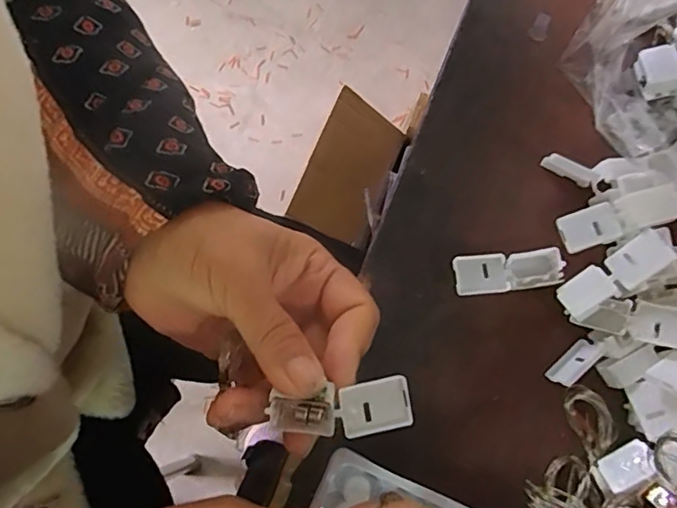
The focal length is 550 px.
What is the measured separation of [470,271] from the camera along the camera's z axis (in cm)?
27.5

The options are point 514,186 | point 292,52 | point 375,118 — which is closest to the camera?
point 514,186

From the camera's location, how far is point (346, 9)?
1.12 meters

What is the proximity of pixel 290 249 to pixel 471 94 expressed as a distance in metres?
0.15

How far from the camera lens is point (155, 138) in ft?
0.81

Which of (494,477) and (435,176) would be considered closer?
(494,477)

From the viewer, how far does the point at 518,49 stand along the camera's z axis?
31.8 centimetres

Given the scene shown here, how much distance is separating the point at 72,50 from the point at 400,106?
88.3 centimetres

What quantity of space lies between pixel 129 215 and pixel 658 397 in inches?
9.98

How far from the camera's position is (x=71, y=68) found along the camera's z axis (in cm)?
26.0

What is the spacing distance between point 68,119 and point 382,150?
619mm

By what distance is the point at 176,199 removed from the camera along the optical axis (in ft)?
0.76

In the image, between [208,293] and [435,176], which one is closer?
[208,293]

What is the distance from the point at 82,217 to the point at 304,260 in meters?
0.10

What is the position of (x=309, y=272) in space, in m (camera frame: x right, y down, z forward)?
(-0.013, 0.008, 0.247)

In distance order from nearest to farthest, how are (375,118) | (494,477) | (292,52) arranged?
(494,477) < (375,118) < (292,52)

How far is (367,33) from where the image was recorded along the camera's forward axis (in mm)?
1108

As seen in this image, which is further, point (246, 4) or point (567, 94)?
point (246, 4)

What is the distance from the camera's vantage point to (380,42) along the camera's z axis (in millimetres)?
1103

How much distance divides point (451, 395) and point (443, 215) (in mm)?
94

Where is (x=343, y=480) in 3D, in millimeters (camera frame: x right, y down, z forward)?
(2, 100, 243)

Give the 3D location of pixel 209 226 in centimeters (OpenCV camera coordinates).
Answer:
(-5.4, -1.2, 23.0)

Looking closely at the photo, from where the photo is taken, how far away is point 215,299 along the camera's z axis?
22.2 centimetres
